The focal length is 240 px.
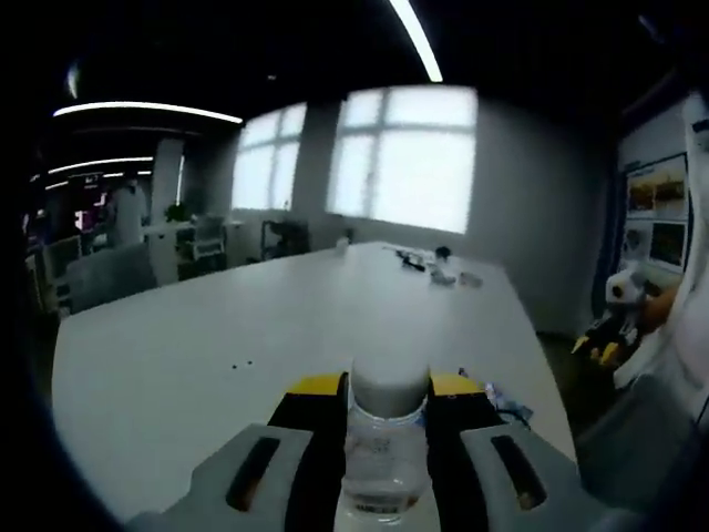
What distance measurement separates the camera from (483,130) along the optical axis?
77.71 inches

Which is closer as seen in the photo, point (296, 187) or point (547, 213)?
point (547, 213)

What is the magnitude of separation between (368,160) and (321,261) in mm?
1907

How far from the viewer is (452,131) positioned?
2118 millimetres

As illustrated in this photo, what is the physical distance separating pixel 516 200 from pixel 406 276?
1750 millimetres

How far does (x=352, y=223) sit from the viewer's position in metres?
2.866

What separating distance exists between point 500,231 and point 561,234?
704 millimetres

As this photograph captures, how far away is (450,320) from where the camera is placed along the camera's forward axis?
2.234ft

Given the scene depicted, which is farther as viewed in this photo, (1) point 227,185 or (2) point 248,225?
(1) point 227,185

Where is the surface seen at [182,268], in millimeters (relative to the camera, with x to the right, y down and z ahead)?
(-2540, -58, 2284)

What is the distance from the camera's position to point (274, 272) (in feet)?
3.073

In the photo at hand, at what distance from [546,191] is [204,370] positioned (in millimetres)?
2751

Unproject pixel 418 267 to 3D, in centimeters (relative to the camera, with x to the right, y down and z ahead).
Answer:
(22.6, -3.1, 128.9)

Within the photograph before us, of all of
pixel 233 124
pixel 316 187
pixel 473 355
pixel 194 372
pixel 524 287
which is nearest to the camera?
pixel 194 372

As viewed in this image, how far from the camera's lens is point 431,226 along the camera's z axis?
2471 millimetres

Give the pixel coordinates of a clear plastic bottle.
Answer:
[386,443]

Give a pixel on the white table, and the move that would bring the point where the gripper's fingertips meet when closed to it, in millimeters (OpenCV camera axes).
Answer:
(199,333), offset (-410, 89, 296)

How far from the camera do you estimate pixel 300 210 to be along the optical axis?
3169 mm

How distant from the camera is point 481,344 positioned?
55.2cm
